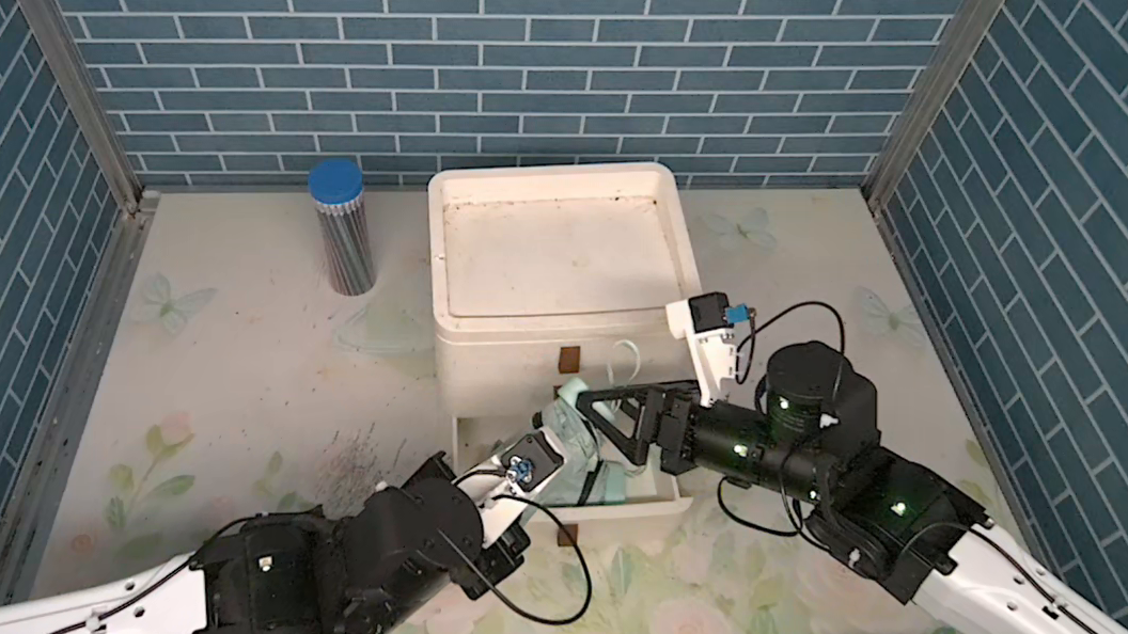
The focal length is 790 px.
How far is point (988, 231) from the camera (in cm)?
102.5
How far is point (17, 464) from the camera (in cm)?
98.4
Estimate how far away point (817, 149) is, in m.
1.23
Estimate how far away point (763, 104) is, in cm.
114.9
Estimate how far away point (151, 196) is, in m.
1.25
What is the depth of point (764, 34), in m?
1.06
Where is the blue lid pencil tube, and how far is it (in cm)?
(335, 186), 96.1 cm
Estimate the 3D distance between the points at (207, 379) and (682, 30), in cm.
78.0
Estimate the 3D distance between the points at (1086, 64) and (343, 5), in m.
0.86
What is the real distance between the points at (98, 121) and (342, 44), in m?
0.38
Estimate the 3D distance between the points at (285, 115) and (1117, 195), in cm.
101.8
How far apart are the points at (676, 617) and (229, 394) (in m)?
0.59
